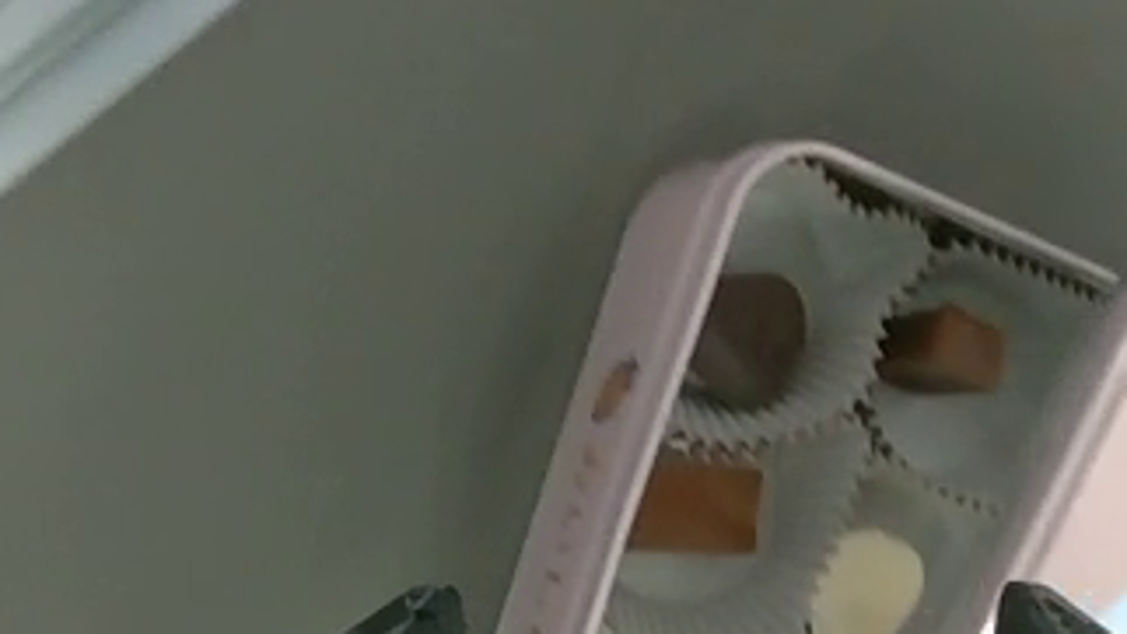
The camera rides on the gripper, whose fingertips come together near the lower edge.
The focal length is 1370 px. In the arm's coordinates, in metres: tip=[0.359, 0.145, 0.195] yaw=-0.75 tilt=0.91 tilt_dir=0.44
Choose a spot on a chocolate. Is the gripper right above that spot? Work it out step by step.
Chocolate: pixel (946, 352)
Going straight down, the gripper lands at: (397, 493)
Gap right in the image: about 0.120 m
Gap up in the image: about 0.033 m
Image right, in the arm's axes = (cos(yaw), sin(yaw)) = (cos(-0.75), sin(-0.75)) = (0.732, -0.682)
Image up, in the arm's axes = (-sin(yaw), cos(yaw)) = (0.682, 0.732)
Move = gap right * image right + gap up * image up = 0.120 * (0.732, -0.682) + 0.033 * (0.682, 0.732) = (0.110, -0.058) m
New position = tip + move = (0.359, 0.145) + (0.110, -0.058) = (0.469, 0.087) m
Length of the move = sqrt(0.110^2 + (-0.058)^2) = 0.124 m
Lined up (within 0.02 m)? 0.124 >= 0.02, so no
